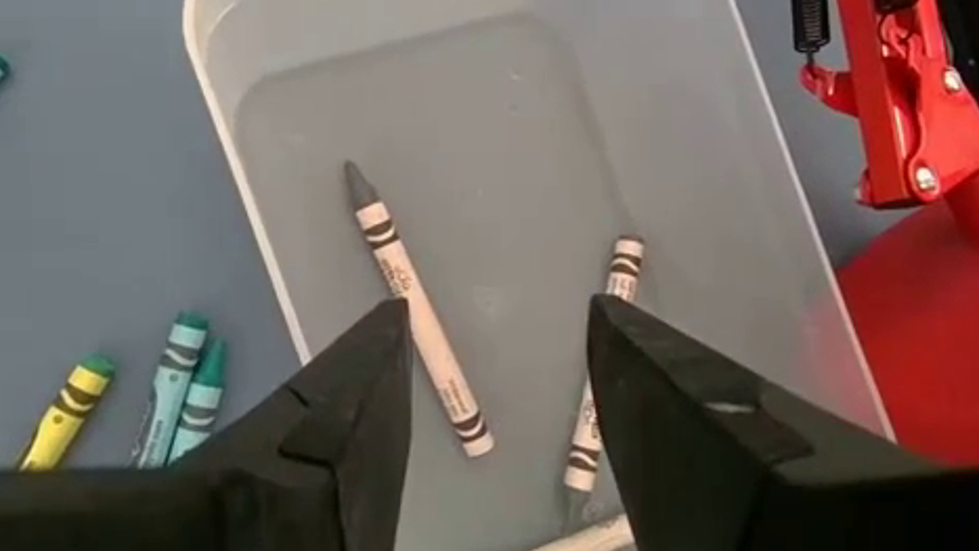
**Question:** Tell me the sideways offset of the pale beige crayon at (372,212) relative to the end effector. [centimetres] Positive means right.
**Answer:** -2.9

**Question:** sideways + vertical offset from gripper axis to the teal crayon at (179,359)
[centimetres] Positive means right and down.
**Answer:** [-7.7, +4.0]

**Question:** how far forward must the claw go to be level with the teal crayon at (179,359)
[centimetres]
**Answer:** 5.8

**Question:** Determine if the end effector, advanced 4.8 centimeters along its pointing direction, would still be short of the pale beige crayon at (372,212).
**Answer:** Yes

